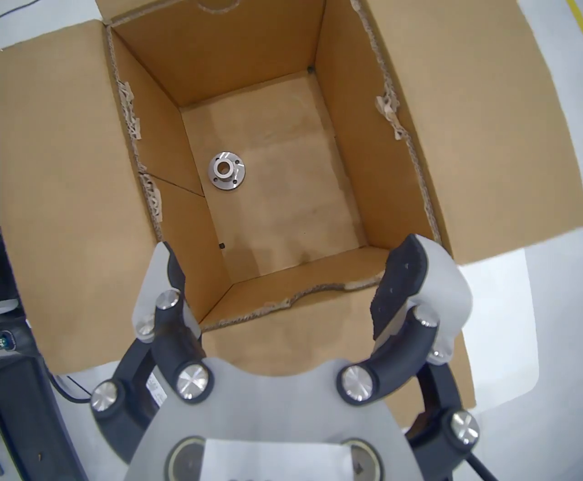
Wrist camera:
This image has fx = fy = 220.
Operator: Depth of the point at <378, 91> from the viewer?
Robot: 19.2 centimeters.
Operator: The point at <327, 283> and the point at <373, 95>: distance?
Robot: 18.7 centimeters.
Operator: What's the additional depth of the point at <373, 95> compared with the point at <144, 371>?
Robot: 12.5 centimeters.
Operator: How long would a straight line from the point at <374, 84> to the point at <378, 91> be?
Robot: 0.8 centimeters.
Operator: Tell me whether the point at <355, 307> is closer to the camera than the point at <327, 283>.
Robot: Yes.
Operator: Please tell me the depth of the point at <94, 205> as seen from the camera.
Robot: 17.6 centimeters.
